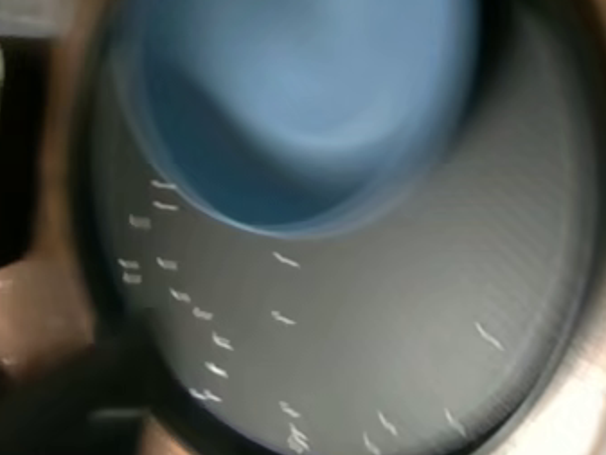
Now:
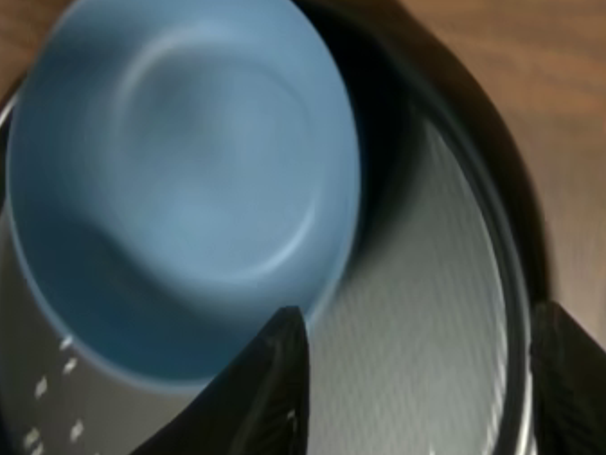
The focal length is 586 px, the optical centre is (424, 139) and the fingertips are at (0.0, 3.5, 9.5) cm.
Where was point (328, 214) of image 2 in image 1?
[418, 104]
